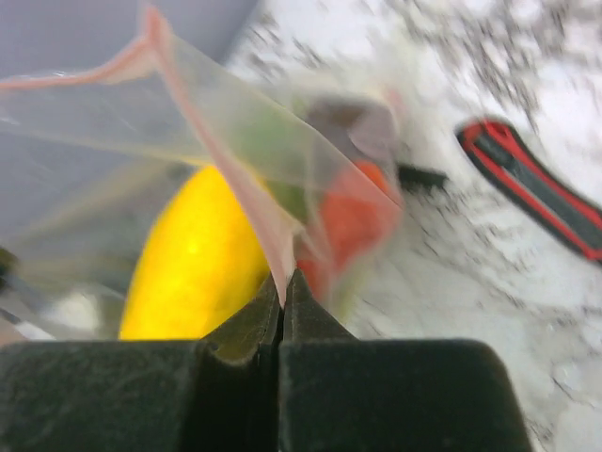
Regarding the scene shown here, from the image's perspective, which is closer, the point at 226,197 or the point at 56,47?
the point at 226,197

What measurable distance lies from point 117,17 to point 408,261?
1.472 ft

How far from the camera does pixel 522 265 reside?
0.29m

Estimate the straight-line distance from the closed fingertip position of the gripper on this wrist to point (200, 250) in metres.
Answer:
0.04

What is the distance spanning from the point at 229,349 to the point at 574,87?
1.120ft

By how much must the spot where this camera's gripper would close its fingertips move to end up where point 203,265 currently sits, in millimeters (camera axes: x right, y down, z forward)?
(-37, -3, 12)

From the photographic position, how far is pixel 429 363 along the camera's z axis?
0.107 feet

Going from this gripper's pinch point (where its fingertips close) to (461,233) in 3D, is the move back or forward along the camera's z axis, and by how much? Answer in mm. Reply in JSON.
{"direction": "forward", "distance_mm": 171}

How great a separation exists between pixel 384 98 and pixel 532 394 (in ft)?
0.95

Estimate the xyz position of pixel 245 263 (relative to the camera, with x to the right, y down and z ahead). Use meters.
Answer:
(-0.026, 0.016, 0.167)

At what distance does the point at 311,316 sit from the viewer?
0.306 ft

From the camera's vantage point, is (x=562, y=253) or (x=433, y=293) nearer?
(x=562, y=253)

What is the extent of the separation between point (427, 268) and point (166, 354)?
32.4cm

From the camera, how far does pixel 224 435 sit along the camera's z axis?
47 millimetres

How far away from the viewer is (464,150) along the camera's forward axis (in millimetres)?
314

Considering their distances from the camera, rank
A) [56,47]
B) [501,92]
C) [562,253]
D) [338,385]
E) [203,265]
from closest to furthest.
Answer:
1. [338,385]
2. [203,265]
3. [562,253]
4. [501,92]
5. [56,47]

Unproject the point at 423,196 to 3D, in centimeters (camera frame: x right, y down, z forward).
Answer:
(11.1, -2.9, 34.2)

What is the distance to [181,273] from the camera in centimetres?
16.1

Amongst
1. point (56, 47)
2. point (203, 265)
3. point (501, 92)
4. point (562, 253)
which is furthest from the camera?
point (56, 47)

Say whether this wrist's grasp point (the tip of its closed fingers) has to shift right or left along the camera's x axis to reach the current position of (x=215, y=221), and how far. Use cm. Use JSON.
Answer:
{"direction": "left", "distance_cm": 3.4}

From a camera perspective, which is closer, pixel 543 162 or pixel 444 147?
pixel 543 162

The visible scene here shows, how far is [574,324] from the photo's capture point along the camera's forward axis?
27.0 centimetres

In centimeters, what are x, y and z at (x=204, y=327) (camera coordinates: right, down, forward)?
(-4.2, 4.2, 15.8)

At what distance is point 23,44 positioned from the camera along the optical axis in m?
0.41

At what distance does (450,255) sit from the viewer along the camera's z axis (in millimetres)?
323

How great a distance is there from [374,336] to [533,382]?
0.13 metres

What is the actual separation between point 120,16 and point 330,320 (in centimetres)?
51.4
